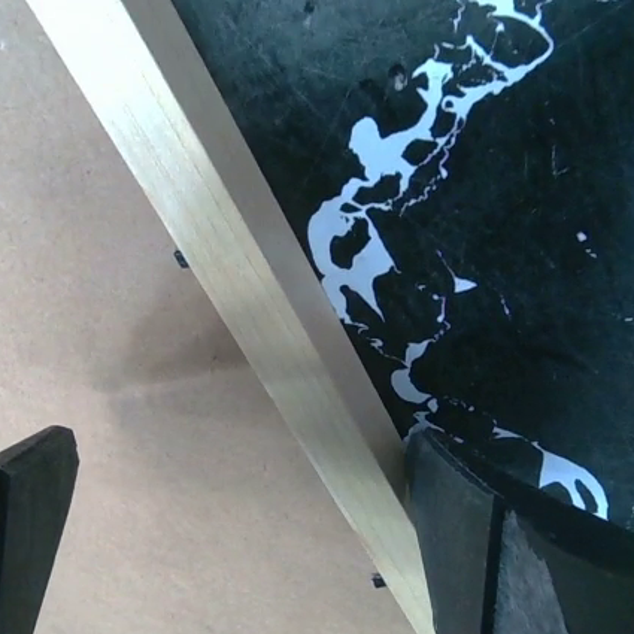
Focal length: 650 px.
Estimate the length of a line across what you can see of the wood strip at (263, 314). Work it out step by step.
Physical span ≈ 2.0 cm
Endpoints: (233, 333), (317, 282)
Span in pixels = √((317 - 233)² + (333 - 282)²) = 98 px
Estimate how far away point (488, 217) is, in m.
0.11
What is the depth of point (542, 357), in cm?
12.6
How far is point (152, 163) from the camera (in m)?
0.12
